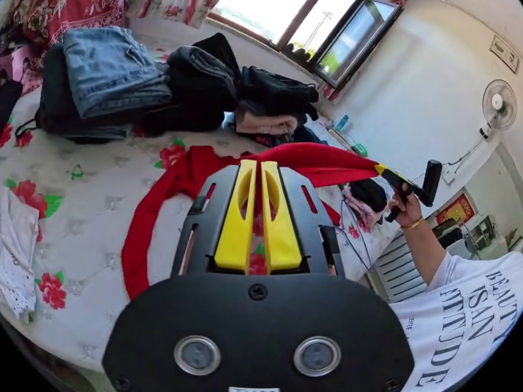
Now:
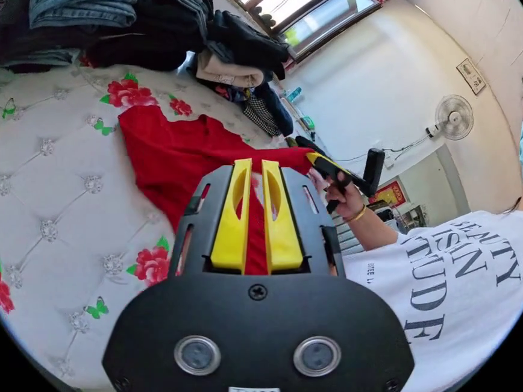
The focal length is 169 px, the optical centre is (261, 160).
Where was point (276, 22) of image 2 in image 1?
[310, 54]
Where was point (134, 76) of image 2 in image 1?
[181, 141]
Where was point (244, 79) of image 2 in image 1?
[279, 126]
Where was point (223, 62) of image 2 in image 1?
[256, 116]
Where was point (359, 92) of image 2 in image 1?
[406, 107]
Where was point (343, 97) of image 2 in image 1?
[392, 116]
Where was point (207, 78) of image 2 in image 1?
[246, 131]
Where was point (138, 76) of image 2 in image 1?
[185, 140]
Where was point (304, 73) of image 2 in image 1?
[351, 99]
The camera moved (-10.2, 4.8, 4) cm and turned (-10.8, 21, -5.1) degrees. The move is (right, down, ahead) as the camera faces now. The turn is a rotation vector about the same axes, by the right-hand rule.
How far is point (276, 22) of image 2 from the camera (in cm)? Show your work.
Match in image 1: (310, 54)
Lens distortion: too large to triangulate
Depth ≈ 198.9 cm
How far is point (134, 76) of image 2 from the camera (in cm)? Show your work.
Match in image 1: (181, 141)
Lens distortion: too large to triangulate
Depth ≈ 42.0 cm
